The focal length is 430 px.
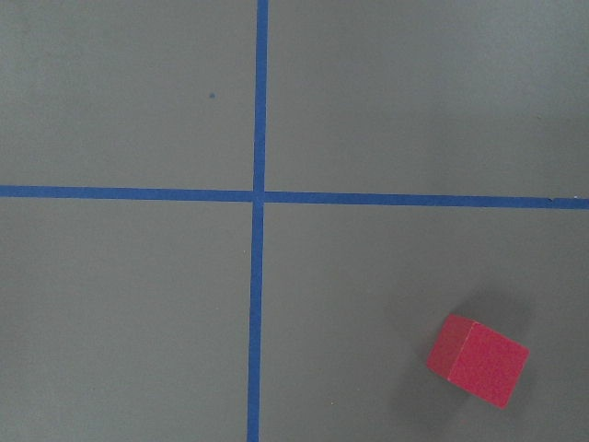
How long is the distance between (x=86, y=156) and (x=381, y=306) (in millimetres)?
298

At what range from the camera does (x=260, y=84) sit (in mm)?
396

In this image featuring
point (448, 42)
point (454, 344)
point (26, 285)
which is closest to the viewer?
point (454, 344)

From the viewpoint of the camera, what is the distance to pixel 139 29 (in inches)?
15.57

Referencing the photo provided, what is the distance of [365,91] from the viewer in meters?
0.399

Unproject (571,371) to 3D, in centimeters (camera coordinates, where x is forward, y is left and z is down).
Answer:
(38.6, -25.1, 13.5)

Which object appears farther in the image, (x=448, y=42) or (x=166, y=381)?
(x=448, y=42)

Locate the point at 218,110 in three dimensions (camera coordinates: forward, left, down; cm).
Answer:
(39.2, 7.0, -10.4)

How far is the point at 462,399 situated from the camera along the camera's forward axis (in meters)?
0.381

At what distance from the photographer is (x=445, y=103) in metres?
0.401

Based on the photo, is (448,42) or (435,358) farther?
(448,42)

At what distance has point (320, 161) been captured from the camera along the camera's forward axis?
1.287 feet

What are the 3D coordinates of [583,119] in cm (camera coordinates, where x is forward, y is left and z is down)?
(40.4, -27.4, -9.9)

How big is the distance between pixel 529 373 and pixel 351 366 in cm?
16.3

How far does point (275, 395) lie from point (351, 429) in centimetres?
7.3

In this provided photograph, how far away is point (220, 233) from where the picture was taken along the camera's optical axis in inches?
15.11

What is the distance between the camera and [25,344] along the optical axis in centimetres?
37.1

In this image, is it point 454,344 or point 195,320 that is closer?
point 454,344

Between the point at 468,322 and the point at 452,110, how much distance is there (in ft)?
0.636

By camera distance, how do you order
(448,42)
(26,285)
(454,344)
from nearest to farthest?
1. (454,344)
2. (26,285)
3. (448,42)

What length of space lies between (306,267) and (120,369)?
18.6cm

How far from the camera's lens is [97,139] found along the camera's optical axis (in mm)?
386

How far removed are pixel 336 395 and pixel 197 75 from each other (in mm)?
316
